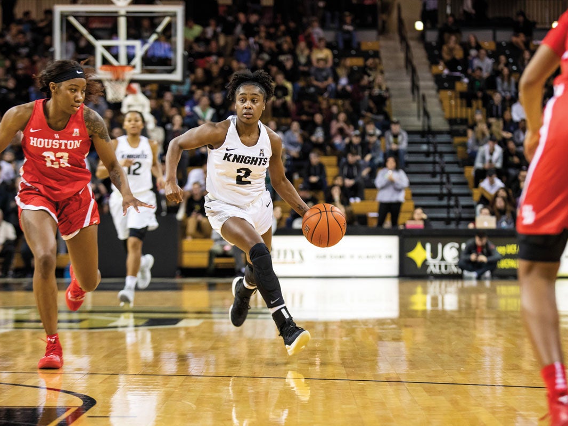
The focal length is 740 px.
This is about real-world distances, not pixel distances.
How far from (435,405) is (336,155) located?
42.8 feet

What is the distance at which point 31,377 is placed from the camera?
4353 mm

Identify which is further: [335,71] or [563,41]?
[335,71]

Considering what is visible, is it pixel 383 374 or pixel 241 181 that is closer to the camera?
pixel 383 374

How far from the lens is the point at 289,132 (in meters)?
15.9

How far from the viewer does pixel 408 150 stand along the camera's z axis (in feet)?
60.5

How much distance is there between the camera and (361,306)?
844 cm

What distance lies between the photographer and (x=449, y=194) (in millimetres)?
15756

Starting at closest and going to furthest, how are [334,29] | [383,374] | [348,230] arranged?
[383,374] → [348,230] → [334,29]

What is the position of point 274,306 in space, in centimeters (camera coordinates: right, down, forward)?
(-6, 63, 492)

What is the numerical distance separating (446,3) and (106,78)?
1451cm

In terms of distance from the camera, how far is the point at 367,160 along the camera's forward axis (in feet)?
50.7

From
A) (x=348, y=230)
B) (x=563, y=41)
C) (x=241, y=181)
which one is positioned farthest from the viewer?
(x=348, y=230)

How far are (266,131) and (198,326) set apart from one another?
2108mm

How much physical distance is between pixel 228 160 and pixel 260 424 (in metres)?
2.59

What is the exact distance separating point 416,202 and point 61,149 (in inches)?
505

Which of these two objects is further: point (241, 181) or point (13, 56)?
point (13, 56)

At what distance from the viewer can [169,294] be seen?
33.1 feet

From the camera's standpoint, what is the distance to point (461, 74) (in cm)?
2020

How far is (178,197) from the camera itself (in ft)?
16.3

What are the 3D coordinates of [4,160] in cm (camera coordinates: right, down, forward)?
(-542, -103, 1434)

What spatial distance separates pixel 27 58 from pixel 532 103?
17388 millimetres

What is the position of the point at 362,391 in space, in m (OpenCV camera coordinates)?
(0.42, 0.96, 3.95)
